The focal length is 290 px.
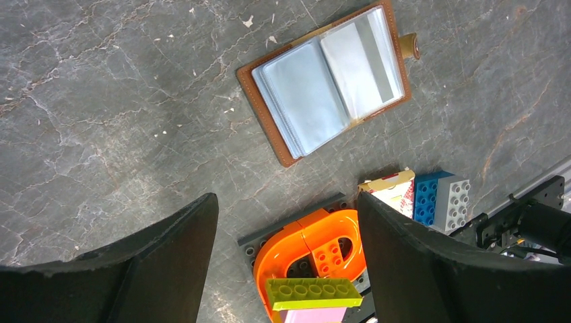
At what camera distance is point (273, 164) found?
0.291 meters

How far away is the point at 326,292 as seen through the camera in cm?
28.7

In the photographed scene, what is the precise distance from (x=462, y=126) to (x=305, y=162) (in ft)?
0.744

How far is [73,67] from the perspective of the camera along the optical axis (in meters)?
0.211

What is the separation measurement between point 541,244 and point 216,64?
1.735ft

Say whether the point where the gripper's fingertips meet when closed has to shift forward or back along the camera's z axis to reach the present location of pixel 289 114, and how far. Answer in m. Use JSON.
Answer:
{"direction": "forward", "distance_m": 0.118}

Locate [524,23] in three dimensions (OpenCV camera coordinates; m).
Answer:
(0.304, -0.181, 0.373)

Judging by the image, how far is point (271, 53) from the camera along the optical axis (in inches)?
10.25

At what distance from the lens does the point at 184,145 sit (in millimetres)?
254

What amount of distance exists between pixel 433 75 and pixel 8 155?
40.5cm

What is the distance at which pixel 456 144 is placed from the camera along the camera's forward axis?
38.2cm

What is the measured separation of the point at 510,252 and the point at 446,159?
9.67 inches

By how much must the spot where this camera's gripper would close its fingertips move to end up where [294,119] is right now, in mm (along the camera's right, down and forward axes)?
(6, -59, 121)

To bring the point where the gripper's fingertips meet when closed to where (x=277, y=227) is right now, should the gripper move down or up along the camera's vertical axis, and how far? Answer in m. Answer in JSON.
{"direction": "down", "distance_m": 0.049}

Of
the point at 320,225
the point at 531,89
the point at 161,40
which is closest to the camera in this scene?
the point at 161,40

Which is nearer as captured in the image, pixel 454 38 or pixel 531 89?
pixel 454 38

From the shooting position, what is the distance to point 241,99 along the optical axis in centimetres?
26.2

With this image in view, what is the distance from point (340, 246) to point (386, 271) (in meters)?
0.228

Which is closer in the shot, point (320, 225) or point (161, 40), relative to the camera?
point (161, 40)

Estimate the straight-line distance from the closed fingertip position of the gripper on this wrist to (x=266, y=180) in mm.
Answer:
145

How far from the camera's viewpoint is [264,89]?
257mm

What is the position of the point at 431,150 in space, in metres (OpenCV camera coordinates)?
(0.179, -0.015, 0.368)

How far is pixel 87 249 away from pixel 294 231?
0.599 ft

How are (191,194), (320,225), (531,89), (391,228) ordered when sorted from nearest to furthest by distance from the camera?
(391,228)
(191,194)
(320,225)
(531,89)

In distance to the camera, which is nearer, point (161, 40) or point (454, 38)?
point (161, 40)

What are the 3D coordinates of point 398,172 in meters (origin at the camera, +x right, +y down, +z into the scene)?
(0.133, 0.012, 0.357)

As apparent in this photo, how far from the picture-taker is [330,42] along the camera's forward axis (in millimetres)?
266
